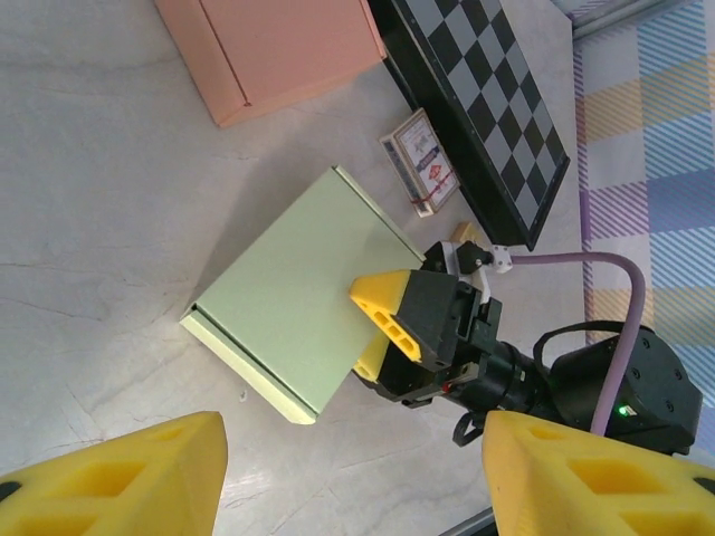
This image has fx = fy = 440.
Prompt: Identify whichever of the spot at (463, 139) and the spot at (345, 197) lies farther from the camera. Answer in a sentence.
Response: Of the pair the spot at (463, 139) and the spot at (345, 197), the one farther out is the spot at (463, 139).

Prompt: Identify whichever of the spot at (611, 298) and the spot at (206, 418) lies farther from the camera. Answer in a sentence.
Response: Of the pair the spot at (611, 298) and the spot at (206, 418), the one farther out is the spot at (611, 298).

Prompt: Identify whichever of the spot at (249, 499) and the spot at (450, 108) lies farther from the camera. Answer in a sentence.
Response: Of the pair the spot at (249, 499) and the spot at (450, 108), the one farther out is the spot at (450, 108).

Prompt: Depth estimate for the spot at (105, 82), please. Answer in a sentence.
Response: The range from the camera to the spot at (105, 82) is 10.2 inches.

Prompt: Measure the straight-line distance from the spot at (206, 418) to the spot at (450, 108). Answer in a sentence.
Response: A straight line from the spot at (206, 418) to the spot at (450, 108) would be 15.7 inches long.

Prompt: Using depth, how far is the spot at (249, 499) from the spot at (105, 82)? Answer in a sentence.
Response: The straight-line distance between the spot at (249, 499) and the spot at (105, 82) is 11.2 inches.

